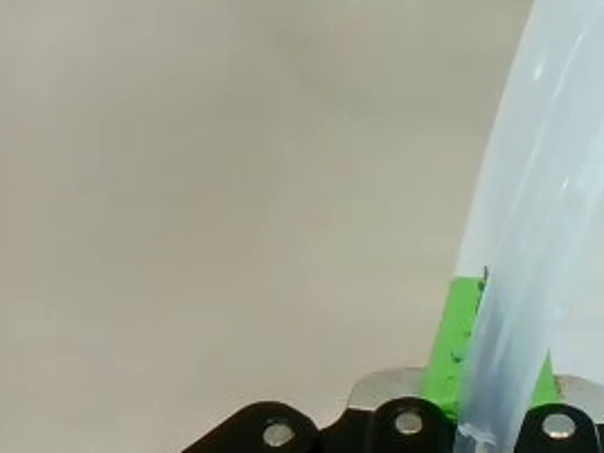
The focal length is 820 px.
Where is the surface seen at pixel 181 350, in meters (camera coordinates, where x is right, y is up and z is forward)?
(-0.052, -0.053, 0.348)

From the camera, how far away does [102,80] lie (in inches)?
12.34

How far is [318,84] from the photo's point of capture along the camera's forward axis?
0.338 meters

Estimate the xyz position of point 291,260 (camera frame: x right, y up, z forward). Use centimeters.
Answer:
(-0.5, -1.5, 35.2)

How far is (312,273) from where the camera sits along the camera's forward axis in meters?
0.356

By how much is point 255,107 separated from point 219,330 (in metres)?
0.097

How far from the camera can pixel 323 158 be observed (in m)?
0.346

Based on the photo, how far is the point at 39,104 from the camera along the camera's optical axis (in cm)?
30.9

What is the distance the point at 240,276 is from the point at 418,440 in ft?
0.794

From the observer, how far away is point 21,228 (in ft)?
1.046

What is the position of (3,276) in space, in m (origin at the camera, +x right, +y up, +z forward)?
(-0.123, -0.022, 0.321)

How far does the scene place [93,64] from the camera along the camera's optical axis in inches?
12.25

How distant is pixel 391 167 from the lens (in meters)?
0.355

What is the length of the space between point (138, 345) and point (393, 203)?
0.416 feet

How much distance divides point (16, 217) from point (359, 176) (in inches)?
5.72

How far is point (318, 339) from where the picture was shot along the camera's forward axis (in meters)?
0.364
